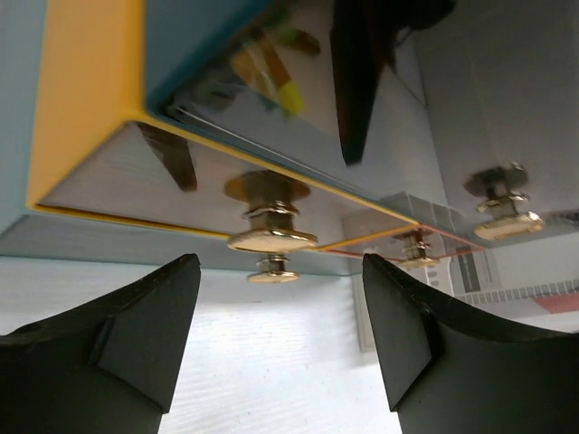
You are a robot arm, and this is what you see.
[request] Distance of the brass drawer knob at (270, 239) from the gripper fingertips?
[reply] 0.6 inches
